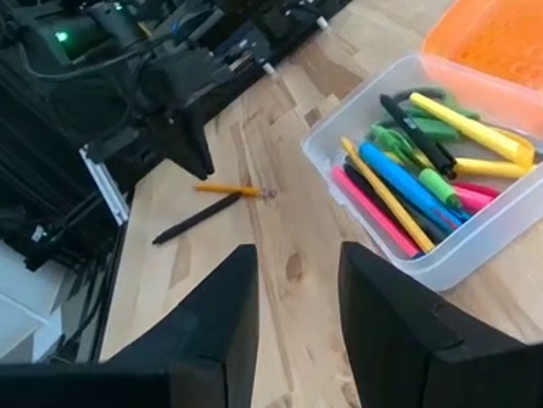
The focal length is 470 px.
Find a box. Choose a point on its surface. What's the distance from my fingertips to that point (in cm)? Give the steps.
Where the fingertips would meet: at (297, 261), depth ~ 10.9 cm
Box: at (535, 114), depth ~ 28.5 cm
Forward = object depth - fingertip depth = 28.5 - 10.9 = 17.6 cm
Right of the fingertips ~ 16.3 cm
Down from the fingertips ~ -6.0 cm
Distance = sqrt(forward**2 + right**2 + down**2) = sqrt(17.6**2 + 16.3**2 + (-6.0)**2) = 24.7 cm
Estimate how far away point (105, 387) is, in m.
0.035
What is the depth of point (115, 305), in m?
0.553
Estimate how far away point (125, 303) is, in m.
0.538
